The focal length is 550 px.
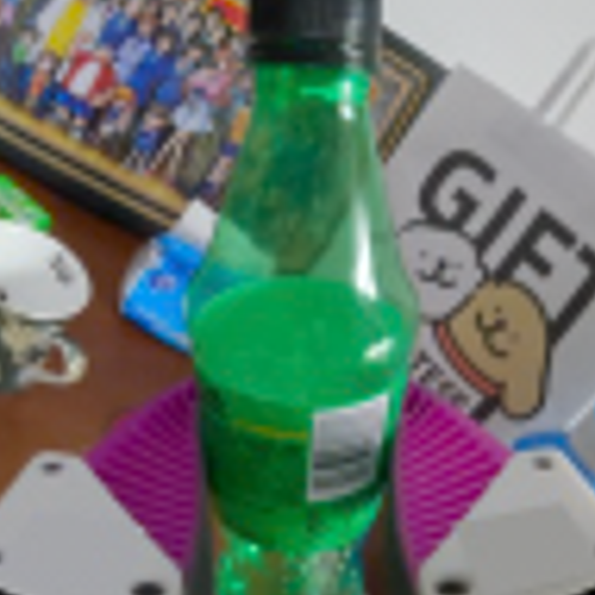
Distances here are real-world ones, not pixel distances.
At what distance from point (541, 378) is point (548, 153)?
193 mm

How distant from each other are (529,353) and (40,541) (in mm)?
426

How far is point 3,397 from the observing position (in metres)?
0.343

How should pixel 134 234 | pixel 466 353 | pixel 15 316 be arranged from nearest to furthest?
pixel 15 316, pixel 466 353, pixel 134 234

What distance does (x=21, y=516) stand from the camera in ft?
0.282

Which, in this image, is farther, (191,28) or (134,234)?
(134,234)

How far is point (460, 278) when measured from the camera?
1.580ft

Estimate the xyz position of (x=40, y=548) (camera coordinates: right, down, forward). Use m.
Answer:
(-0.043, 0.046, 0.079)

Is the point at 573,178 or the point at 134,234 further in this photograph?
the point at 134,234

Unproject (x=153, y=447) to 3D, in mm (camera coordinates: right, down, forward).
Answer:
(-32, 35, 118)

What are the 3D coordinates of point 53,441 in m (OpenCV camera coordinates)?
(-0.165, 0.108, 0.344)

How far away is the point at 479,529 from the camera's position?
88mm

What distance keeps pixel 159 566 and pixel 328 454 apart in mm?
44

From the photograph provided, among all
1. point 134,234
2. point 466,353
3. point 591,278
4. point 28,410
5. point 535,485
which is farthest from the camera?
point 134,234

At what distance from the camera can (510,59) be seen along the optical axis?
661mm

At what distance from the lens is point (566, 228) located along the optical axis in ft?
1.365

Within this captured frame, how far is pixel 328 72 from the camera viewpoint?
0.313ft

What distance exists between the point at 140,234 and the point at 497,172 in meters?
0.402

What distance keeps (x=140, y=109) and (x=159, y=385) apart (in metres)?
0.312

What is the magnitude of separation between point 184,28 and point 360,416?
0.560 metres

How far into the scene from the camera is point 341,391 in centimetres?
10.5

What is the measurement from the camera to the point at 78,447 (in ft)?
1.166

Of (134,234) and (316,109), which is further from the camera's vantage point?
(134,234)
